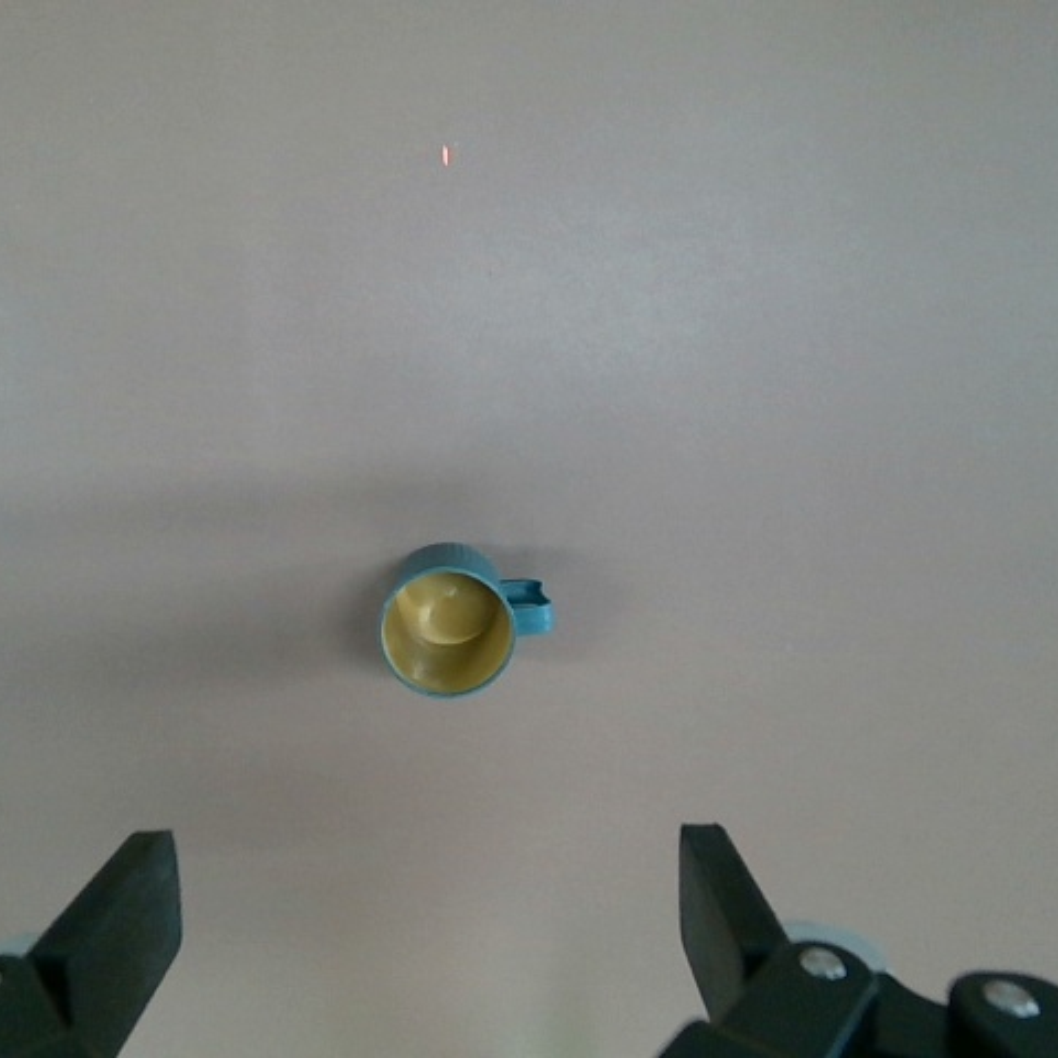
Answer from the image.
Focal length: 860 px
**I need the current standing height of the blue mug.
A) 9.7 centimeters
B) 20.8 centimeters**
A) 9.7 centimeters

